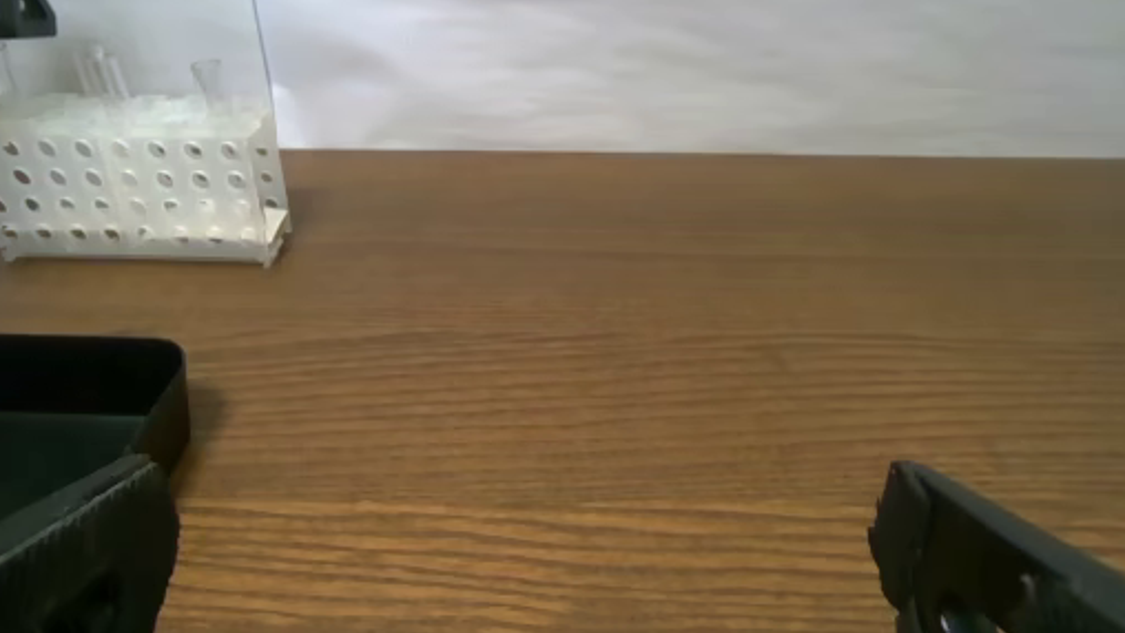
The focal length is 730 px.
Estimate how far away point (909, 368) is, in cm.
38.9
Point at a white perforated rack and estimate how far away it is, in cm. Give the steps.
Position in the image: (138, 175)
Edges: (118, 255), (120, 100)
Size in the image = √((120 - 118)² + (255 - 100)²) = 155 px
True size ≈ 9.8 cm
Depth = focal length × true size / size in the image = 730 × 9.8 / 155 = 46.2 cm
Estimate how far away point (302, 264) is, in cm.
46.8
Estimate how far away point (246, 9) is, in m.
0.563
